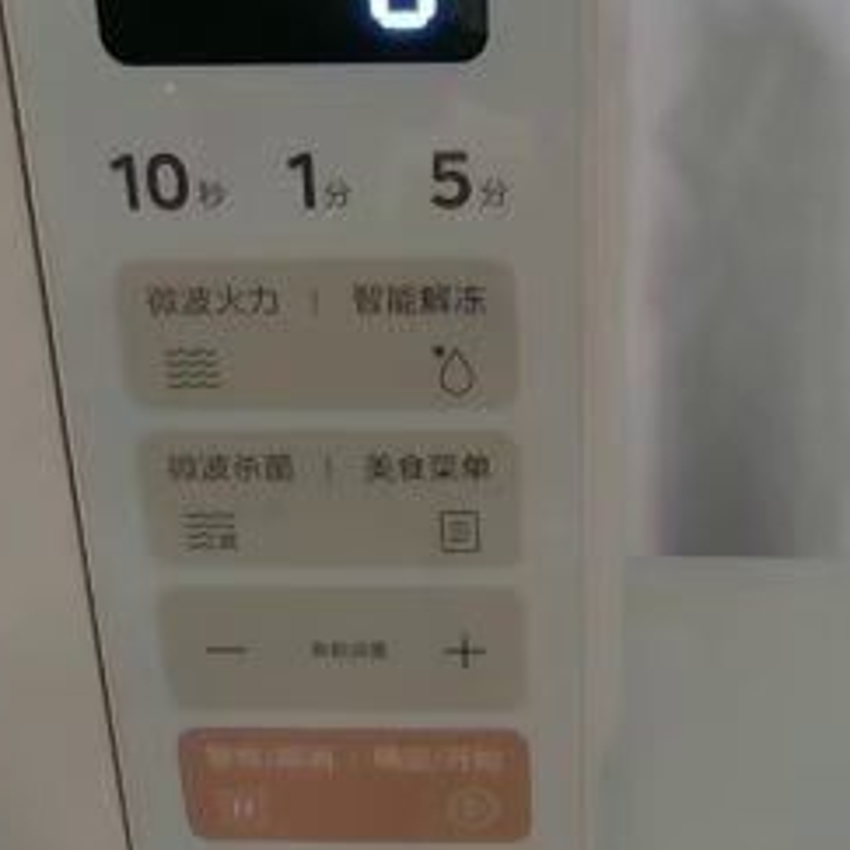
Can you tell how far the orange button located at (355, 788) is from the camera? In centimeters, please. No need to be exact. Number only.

23

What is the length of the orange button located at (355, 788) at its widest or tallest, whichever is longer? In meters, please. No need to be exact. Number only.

0.06

